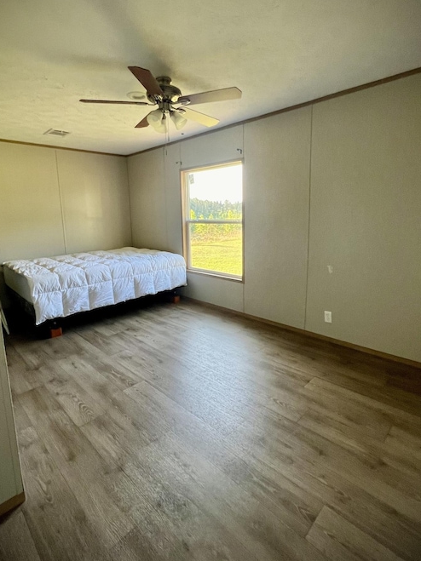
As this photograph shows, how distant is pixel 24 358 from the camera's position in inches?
111

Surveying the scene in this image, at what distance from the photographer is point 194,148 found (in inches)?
156

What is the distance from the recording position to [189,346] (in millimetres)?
3072

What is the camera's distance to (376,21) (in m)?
1.55

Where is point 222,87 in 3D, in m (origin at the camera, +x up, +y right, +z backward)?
(1.77, 0.11, -2.36)

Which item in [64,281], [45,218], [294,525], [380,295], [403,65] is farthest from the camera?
[45,218]

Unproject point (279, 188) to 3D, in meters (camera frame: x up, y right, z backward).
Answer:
(1.11, 0.81, -3.20)

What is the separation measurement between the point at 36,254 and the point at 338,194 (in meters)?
4.52

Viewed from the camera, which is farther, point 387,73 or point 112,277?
point 112,277

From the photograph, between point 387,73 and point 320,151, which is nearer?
point 387,73

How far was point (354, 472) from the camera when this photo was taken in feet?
5.35

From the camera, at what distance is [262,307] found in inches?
144

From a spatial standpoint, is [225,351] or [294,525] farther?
[225,351]

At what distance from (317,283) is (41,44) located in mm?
3145

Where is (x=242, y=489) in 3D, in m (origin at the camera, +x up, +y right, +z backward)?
(-1.07, 0.16, -1.53)

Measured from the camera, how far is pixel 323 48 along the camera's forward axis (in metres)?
1.81

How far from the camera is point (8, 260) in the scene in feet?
13.7

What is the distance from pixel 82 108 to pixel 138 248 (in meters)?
2.91

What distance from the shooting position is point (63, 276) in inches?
127

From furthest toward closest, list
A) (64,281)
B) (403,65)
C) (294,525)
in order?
1. (64,281)
2. (403,65)
3. (294,525)

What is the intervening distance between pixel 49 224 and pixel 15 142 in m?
1.29

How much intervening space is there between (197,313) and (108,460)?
2446 mm

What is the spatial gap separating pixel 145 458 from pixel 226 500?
520mm
